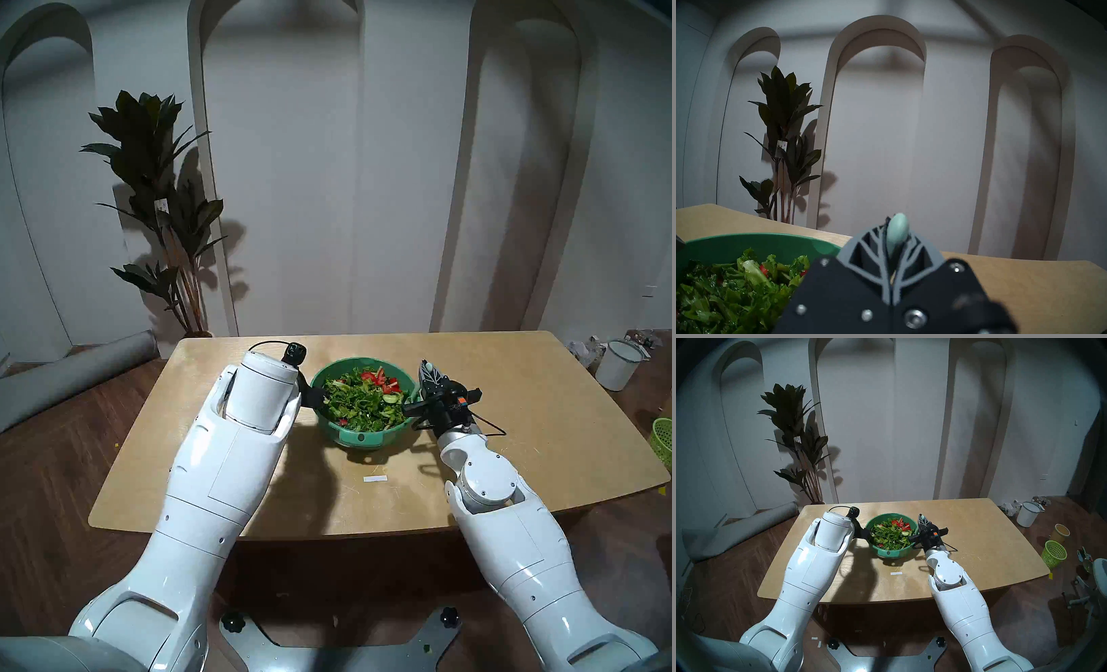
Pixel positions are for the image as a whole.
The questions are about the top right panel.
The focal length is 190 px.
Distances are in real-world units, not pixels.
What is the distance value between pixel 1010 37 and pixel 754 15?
2.534 meters

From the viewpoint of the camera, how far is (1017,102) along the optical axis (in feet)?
4.922

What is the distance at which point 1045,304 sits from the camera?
23.2cm

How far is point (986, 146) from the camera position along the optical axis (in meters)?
1.518

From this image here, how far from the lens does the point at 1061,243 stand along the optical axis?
123.0cm

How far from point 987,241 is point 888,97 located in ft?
4.870

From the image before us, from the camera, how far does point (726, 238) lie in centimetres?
19.6

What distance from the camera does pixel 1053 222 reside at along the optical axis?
1380mm

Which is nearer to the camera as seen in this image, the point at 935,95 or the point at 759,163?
the point at 935,95

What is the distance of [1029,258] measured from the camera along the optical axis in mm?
1441

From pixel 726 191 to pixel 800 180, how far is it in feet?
3.777

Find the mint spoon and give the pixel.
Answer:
(896, 230)

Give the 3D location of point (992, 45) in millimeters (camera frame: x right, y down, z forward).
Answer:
(803, -971, 1348)

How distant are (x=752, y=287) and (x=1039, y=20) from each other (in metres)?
2.401

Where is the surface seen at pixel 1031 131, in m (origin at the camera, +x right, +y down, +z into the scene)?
(1.199, -0.313, 1.480)

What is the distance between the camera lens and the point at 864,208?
160.8 centimetres

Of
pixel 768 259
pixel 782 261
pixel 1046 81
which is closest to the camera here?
pixel 768 259

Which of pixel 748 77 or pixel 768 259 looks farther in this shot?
pixel 748 77
